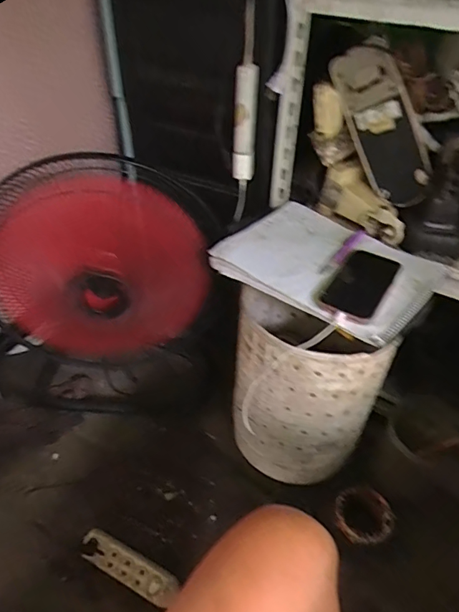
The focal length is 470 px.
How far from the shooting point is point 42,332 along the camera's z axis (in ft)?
3.52

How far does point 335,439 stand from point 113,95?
2.514ft

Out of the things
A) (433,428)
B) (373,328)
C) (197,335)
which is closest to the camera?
(373,328)

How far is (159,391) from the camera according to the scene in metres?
1.03

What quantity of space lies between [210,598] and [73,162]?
58.3cm

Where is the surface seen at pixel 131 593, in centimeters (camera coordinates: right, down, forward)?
(-15.7, 46.0, 74.5)

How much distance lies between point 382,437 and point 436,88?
0.64 m

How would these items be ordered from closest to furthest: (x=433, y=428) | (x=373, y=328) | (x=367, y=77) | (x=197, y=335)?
(x=373, y=328) → (x=367, y=77) → (x=433, y=428) → (x=197, y=335)

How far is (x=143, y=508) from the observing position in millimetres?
870

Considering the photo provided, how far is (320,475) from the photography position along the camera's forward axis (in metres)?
0.87

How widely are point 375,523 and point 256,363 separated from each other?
35.2 centimetres

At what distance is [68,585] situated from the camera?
0.75m

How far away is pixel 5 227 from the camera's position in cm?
75.2

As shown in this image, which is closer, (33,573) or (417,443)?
(33,573)

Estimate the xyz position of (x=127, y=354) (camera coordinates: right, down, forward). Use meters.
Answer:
(-0.209, 0.100, 0.955)

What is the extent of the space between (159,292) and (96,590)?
51.0 cm

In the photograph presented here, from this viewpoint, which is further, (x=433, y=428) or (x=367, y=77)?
(x=433, y=428)

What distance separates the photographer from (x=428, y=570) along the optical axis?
801 millimetres

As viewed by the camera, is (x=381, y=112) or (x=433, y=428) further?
(x=433, y=428)

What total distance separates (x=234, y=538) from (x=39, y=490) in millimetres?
514

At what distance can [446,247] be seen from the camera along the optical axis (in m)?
0.76

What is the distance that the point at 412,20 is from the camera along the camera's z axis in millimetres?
643

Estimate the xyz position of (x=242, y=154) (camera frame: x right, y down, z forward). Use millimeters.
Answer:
(23, -256, 788)
